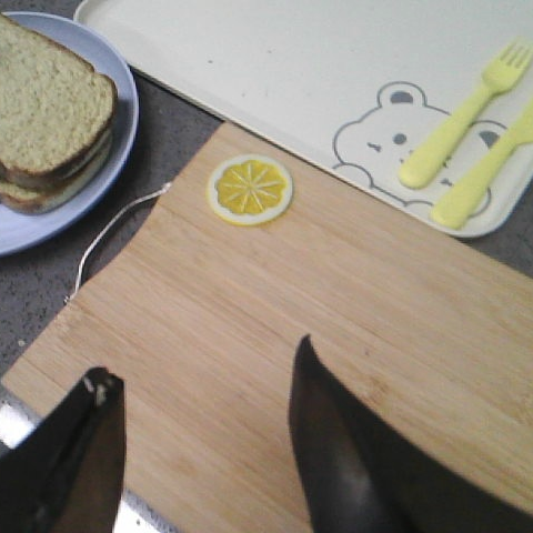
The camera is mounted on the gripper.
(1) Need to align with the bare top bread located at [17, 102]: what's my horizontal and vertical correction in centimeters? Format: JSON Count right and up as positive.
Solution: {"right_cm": -12.5, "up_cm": 3.6}
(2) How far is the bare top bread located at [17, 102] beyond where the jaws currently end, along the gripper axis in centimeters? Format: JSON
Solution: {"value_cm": 28.8}
